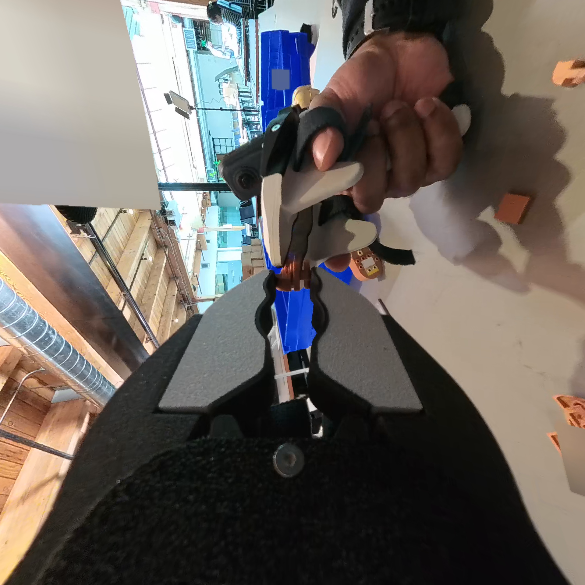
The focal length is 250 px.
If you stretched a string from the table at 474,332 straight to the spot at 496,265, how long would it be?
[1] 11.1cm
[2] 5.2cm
[2]
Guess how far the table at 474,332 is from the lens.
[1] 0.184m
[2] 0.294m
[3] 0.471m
[1]
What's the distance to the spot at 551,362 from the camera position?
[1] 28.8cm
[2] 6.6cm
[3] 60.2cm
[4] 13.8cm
[4]
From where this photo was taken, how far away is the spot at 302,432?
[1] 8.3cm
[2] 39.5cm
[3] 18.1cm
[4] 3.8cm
[1]
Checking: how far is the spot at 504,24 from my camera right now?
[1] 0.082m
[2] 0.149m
[2]
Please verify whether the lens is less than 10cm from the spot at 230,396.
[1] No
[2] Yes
[2]
